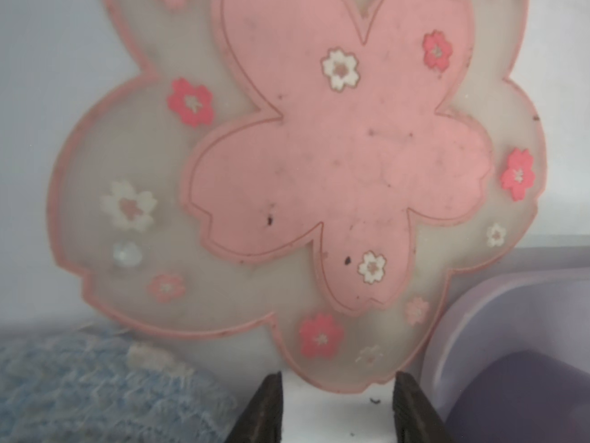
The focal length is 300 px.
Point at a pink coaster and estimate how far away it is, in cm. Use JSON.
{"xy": [312, 164], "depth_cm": 8.7}
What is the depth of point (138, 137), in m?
0.071
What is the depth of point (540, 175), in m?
0.121
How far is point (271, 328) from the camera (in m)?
0.093
